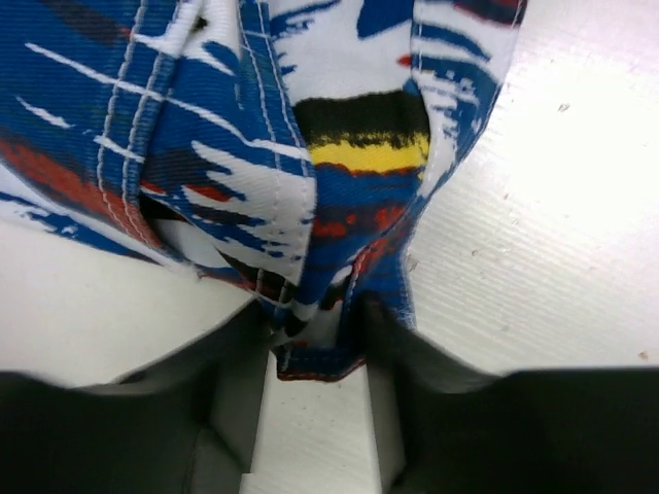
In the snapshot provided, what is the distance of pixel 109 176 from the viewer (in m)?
0.100

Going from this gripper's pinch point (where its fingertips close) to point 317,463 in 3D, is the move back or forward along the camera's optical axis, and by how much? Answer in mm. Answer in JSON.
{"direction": "forward", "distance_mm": 36}

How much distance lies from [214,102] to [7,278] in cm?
17.6

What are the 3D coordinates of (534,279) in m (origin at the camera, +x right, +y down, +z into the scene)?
(0.081, 0.012, 0.162)

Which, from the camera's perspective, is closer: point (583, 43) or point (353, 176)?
point (353, 176)

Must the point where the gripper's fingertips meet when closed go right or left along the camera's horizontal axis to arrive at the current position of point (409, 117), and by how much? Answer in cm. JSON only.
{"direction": "right", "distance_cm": 2.7}

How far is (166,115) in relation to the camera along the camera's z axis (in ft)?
0.306

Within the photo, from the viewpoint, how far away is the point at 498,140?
158 millimetres

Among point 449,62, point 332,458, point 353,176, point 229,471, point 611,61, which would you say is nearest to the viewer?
point 229,471

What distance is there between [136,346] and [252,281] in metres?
0.112

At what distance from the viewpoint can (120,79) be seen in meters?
0.091

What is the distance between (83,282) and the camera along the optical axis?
0.192 meters

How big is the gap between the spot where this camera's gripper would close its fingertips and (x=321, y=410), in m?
0.062

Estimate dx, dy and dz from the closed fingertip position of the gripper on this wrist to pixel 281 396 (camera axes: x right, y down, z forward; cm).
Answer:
(-1.7, 4.7, 3.5)

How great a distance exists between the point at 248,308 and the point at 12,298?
151 millimetres

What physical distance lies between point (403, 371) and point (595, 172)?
5.03 inches

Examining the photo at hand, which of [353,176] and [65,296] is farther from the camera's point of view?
[65,296]

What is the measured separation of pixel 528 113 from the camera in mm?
155

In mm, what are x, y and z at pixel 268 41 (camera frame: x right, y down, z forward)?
(-17, -55, 106)

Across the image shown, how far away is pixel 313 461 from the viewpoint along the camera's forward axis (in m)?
0.185

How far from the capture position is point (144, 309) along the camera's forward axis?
0.619ft

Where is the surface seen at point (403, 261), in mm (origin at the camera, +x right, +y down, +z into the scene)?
(26, 4, 148)

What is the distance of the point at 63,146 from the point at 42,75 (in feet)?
0.053

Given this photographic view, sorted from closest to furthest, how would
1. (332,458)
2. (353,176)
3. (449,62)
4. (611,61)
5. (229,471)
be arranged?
(229,471)
(353,176)
(449,62)
(611,61)
(332,458)

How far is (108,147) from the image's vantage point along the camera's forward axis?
0.096 m

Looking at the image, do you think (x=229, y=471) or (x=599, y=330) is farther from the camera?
(x=599, y=330)
